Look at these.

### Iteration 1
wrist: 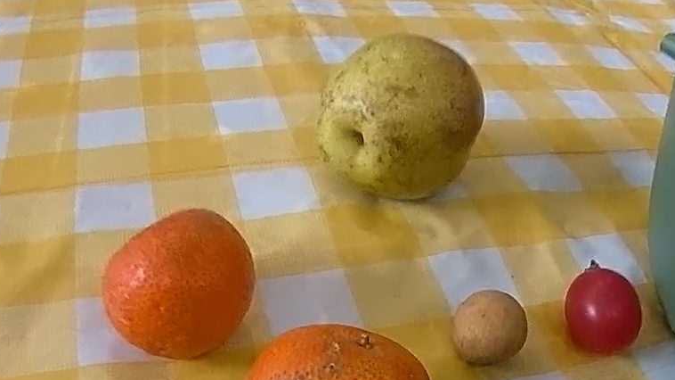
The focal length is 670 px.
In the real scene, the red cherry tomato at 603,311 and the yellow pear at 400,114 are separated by ninety-six millimetres, point to point.

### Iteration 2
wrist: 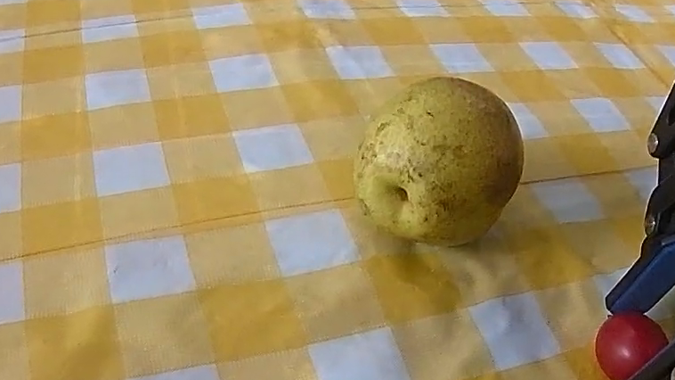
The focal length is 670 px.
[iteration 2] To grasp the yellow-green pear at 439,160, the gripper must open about fifty-six millimetres.
